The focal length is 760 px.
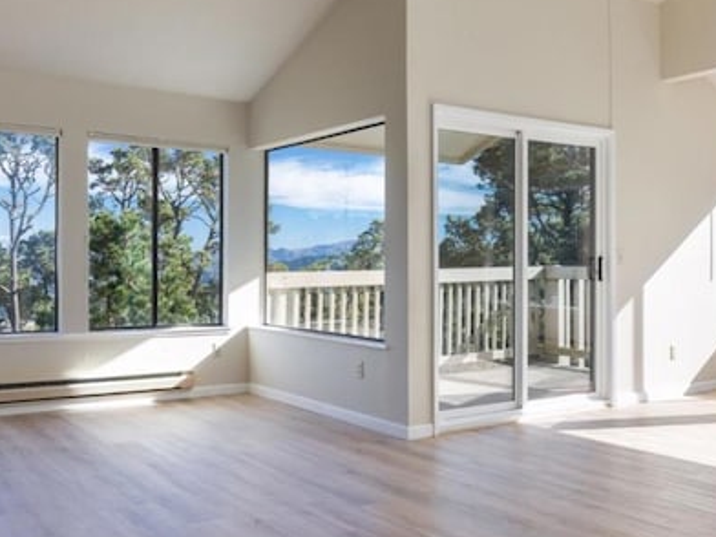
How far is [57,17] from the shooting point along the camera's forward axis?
4.80m

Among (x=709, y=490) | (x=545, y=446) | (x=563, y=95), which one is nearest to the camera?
(x=709, y=490)

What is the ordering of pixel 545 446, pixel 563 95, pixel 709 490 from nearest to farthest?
pixel 709 490 → pixel 545 446 → pixel 563 95

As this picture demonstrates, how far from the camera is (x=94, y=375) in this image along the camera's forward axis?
567 cm

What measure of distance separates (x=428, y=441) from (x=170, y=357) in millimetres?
2313

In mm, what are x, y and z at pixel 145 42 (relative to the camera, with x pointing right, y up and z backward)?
(-1538, 1633, -5299)

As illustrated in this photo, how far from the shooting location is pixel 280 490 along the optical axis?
376 centimetres

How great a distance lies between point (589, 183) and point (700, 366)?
1970mm

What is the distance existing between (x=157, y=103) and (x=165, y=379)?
7.31 ft

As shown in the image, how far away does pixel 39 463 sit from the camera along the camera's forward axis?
4115 millimetres

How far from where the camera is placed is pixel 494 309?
539 centimetres

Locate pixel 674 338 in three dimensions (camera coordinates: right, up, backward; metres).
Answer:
(2.55, -0.57, -6.51)

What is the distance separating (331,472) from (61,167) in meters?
3.17

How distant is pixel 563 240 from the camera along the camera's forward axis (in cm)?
581

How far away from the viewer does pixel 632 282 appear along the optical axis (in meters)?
6.16

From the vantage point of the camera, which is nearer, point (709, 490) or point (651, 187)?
point (709, 490)

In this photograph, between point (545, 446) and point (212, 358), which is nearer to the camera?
point (545, 446)

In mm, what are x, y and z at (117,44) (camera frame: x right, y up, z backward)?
(-1726, 1610, -5247)

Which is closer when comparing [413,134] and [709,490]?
[709,490]

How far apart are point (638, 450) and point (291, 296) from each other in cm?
277

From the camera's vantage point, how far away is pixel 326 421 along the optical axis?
5355mm

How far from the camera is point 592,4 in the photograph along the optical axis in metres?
5.85

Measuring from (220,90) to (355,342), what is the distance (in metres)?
2.43
